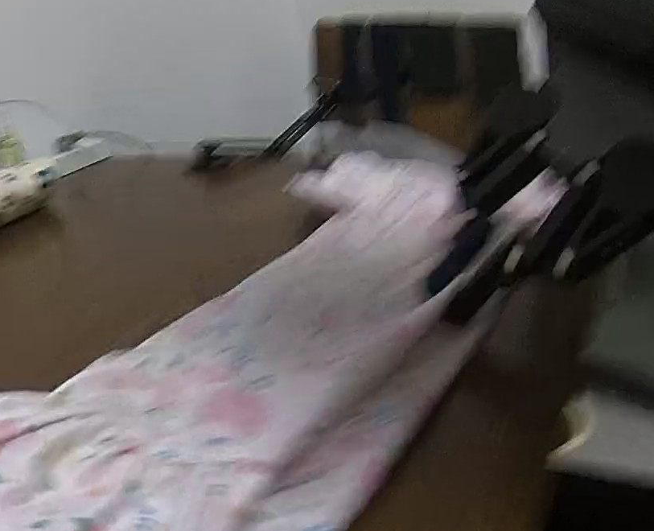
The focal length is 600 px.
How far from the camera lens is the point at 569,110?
305 millimetres

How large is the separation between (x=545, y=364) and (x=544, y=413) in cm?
4.3

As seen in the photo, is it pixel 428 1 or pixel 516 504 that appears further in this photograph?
pixel 428 1

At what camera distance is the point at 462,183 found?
1.074 ft

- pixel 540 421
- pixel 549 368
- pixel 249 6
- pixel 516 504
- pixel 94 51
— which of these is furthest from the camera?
pixel 249 6

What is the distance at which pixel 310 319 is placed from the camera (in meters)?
0.303

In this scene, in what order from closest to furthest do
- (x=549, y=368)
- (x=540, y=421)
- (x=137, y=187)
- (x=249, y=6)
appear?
(x=540, y=421), (x=549, y=368), (x=137, y=187), (x=249, y=6)

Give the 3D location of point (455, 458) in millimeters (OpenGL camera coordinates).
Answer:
(51, -71, -220)

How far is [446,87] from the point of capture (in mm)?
1003

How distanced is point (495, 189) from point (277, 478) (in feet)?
0.665

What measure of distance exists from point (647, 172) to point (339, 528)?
226mm

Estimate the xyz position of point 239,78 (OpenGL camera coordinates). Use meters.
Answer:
(-0.166, 0.401, -1.226)

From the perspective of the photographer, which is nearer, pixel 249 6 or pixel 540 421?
pixel 540 421

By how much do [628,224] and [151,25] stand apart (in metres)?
0.966

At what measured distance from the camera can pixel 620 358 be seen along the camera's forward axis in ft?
4.722

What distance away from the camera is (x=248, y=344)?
0.280 m

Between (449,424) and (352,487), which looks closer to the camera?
(352,487)

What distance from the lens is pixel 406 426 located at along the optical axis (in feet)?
0.772

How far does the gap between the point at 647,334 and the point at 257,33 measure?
4.090 feet

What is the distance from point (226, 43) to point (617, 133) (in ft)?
3.401

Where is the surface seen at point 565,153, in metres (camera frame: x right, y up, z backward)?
(0.127, 0.065, -0.299)

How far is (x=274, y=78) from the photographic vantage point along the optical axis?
4.352ft

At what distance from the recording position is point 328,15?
136.5cm
